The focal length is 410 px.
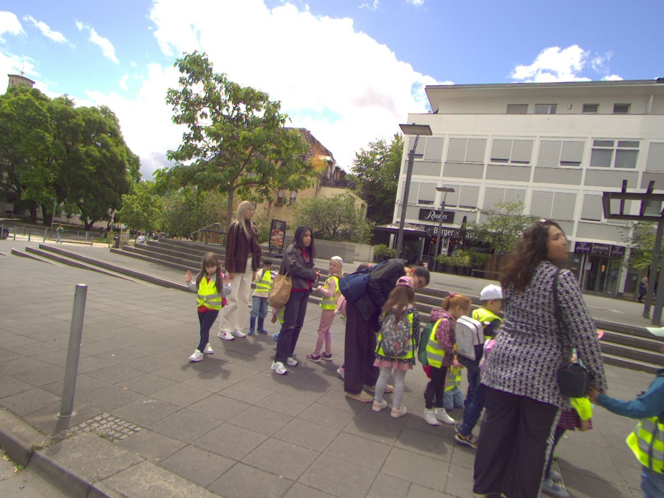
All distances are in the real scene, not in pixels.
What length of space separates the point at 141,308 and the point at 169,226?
2856cm

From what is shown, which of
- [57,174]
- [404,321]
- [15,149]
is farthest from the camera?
[57,174]

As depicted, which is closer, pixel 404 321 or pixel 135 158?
pixel 404 321

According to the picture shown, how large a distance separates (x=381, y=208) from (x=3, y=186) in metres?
46.2

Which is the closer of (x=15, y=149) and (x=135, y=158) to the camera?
(x=15, y=149)

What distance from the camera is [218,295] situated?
452cm

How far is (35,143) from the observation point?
1707 inches

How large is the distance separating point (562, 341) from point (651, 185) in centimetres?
822

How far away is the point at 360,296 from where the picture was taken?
3683mm

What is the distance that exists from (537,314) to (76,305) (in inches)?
267

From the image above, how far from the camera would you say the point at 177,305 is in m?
7.55

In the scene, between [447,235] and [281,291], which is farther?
[447,235]

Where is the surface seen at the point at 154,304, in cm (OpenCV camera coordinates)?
(-328, 98, 735)

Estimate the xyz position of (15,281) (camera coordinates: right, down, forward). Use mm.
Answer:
(-6522, 639, 8056)

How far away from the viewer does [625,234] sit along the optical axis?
2697 centimetres

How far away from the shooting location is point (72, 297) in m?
7.08

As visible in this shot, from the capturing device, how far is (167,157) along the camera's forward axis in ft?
49.1

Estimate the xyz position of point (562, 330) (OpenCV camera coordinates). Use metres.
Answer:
(1.22, 0.42, 2.23)

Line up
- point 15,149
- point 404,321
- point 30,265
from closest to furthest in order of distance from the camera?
point 404,321 < point 30,265 < point 15,149

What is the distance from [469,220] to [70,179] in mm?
45046

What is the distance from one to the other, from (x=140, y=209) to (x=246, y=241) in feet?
118

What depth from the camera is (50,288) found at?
7703 millimetres

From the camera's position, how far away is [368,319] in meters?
3.80
